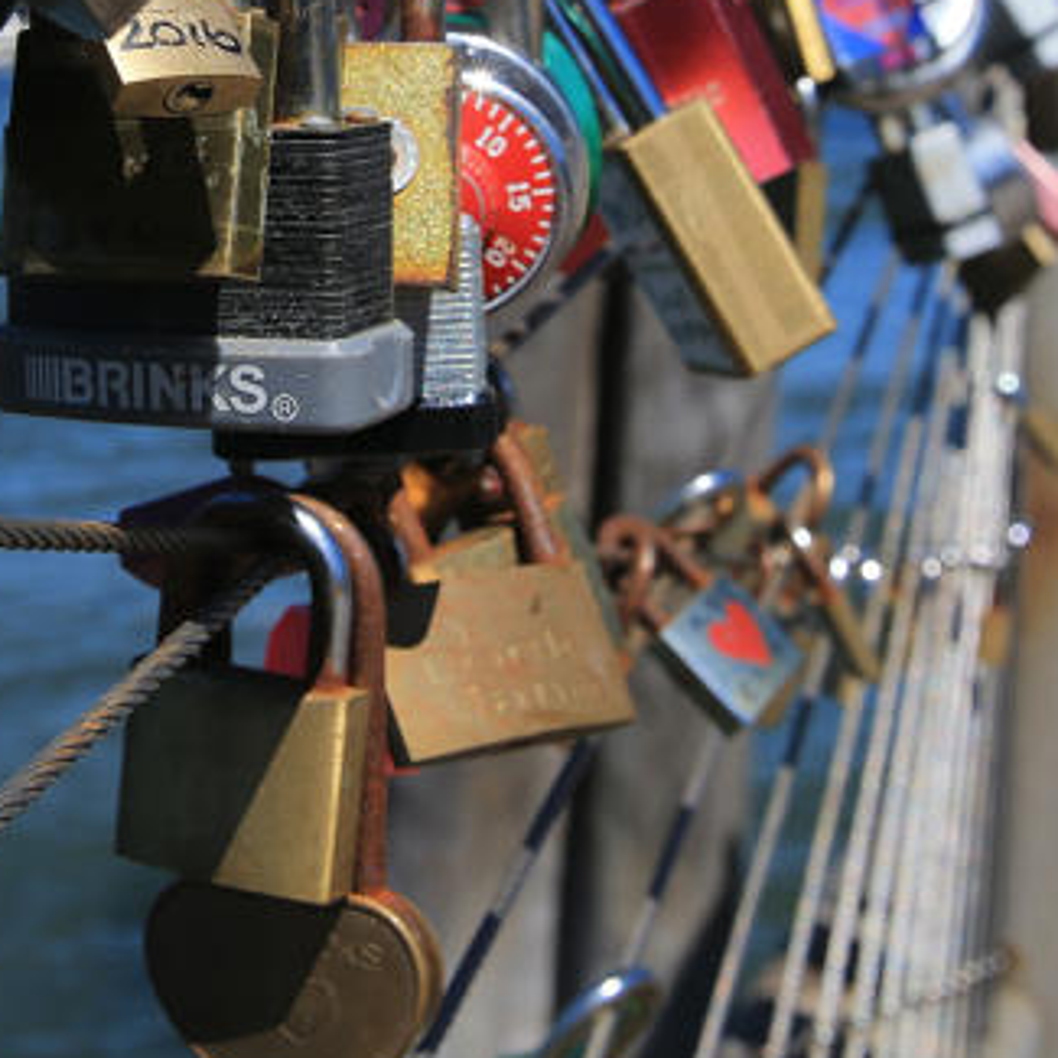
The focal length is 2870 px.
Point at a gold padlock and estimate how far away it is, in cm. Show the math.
Location: (499, 633)
Opposite edges: (499, 437), (506, 747)
Size in the image = √((506 − 499)² + (747 − 437)²) = 310 px
Physical size ≈ 4.4 cm
Depth = focal length × physical size ÷ size in the image = 2870 × 4.4 ÷ 310 = 40.7 cm
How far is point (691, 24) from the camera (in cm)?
47.6
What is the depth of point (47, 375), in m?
0.36
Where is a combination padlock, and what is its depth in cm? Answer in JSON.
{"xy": [310, 229], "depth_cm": 35.0}
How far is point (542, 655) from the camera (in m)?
0.41
